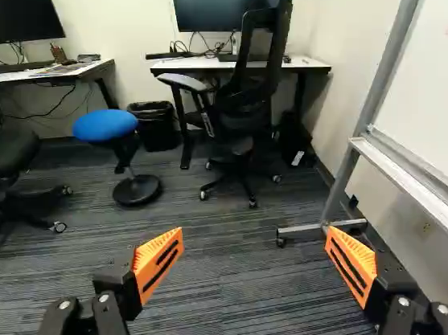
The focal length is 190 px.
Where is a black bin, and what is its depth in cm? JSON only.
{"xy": [156, 128], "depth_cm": 175.4}
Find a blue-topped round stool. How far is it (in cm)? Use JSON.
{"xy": [109, 128], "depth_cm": 96.9}
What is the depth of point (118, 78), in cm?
165.7
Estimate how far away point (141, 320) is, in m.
0.831
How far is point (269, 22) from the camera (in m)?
0.775
